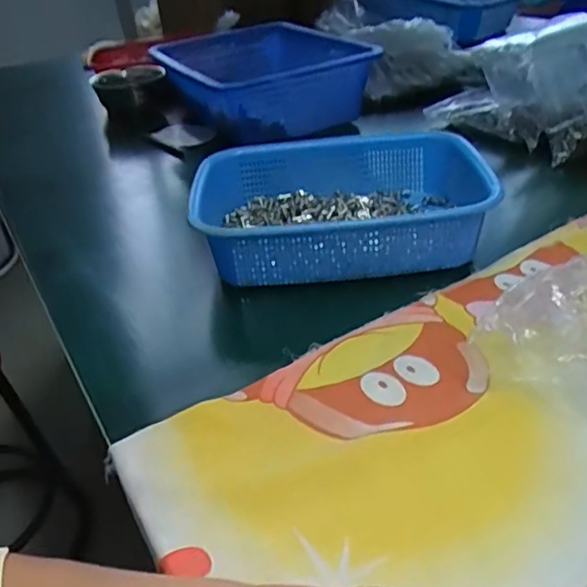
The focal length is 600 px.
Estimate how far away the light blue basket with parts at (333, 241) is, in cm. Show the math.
Endpoints: (189, 222), (503, 196)
True span ≈ 32.2 cm
Apparent span = √((503 - 189)² + (222 - 196)²) = 315 px
Depth = focal length · true span / apparent span = 600 · 32.2 / 315 = 61.3 cm
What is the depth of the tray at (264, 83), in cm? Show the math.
Endpoints: (172, 85), (382, 48)
True span ≈ 32.4 cm
Apparent span = √((382 - 172)² + (85 - 48)²) = 213 px
Depth = focal length · true span / apparent span = 600 · 32.4 / 213 = 91.3 cm
